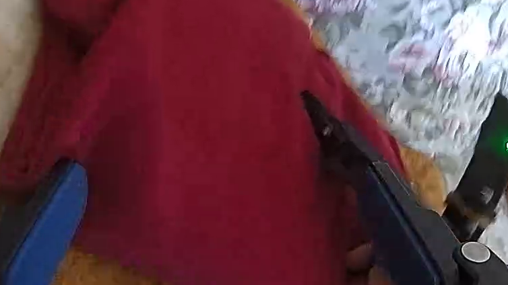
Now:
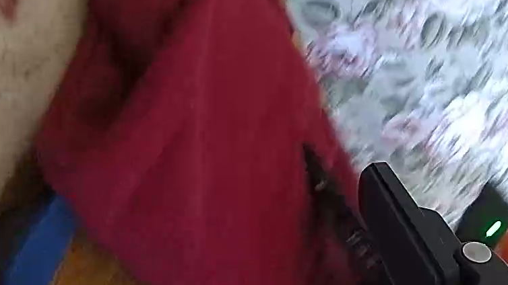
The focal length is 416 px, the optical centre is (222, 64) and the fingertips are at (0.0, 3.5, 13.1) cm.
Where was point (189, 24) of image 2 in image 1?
out of view
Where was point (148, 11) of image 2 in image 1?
out of view
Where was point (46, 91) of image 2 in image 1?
[14, 101]
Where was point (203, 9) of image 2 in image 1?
out of view
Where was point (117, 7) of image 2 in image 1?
[67, 0]
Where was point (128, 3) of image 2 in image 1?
out of view
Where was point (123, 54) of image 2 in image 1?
[85, 45]
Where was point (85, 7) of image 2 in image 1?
[39, 9]
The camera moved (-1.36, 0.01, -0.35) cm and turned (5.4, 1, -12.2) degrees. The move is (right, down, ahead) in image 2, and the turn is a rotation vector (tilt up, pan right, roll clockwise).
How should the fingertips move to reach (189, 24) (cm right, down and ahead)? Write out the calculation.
In image 1: out of view, so can't triangulate
Estimated depth: about 14.7 cm
Right of the camera = (x - centre x) * depth / focal length = (189 - 222) * 14.7 / 416 = -1.2 cm
Down from the camera = (y - centre y) * depth / focal length = (24 - 64) * 14.7 / 416 = -1.4 cm
From the fingertips = (right, down, depth) - fingertips = (-1.2, -1.4, 14.7) - (0.0, 3.5, 13.1) = (-1.2, -4.9, 1.6) cm
Is that point where the fingertips would close? no
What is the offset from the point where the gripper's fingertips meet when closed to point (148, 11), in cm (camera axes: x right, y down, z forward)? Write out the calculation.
In image 1: out of view, so can't triangulate
Estimated depth: about 14.0 cm
Right of the camera = (x - centre x) * depth / focal length = (148 - 222) * 14.0 / 416 = -2.5 cm
Down from the camera = (y - centre y) * depth / focal length = (11 - 64) * 14.0 / 416 = -1.8 cm
From the fingertips = (right, down, depth) - fingertips = (-2.5, -1.8, 14.0) - (0.0, 3.5, 13.1) = (-2.5, -5.3, 0.9) cm
Is that point where the fingertips would close? no
